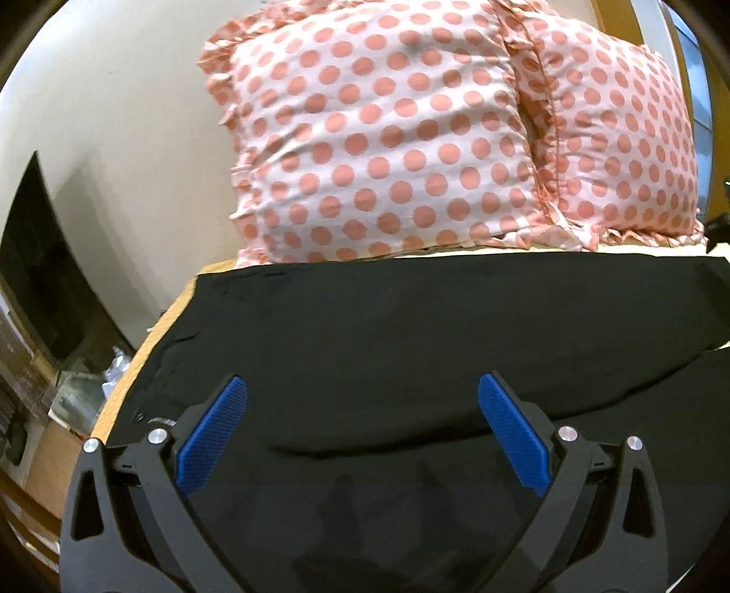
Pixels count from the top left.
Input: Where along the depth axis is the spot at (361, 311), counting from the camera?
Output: 26.5 cm, roughly.
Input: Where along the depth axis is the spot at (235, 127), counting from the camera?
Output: 36.9 cm, roughly.
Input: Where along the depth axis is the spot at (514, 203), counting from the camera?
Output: 31.0 cm, roughly.
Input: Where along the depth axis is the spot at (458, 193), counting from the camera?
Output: 30.8 cm, roughly.
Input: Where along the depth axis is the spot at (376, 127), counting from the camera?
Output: 28.9 cm, roughly.
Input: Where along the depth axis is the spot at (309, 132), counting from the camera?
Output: 30.0 cm, roughly.
